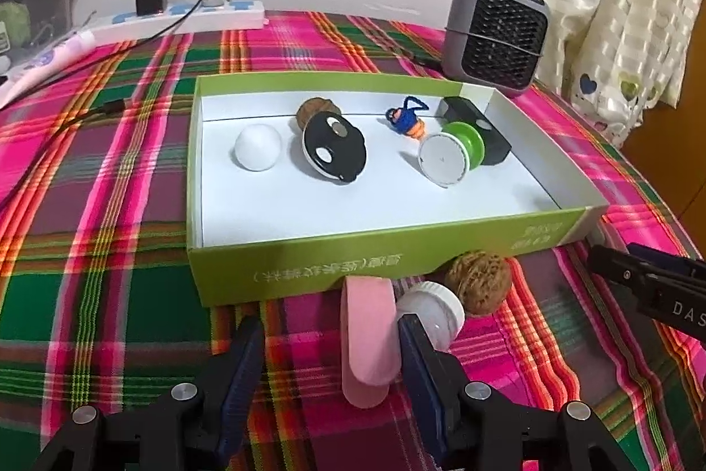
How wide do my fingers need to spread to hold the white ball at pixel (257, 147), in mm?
25
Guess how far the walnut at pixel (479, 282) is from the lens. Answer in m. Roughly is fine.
0.13
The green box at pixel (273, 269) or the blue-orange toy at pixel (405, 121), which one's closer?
green box
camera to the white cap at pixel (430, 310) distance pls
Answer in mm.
121
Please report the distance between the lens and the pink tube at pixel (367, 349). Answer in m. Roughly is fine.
0.11
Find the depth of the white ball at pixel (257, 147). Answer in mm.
179
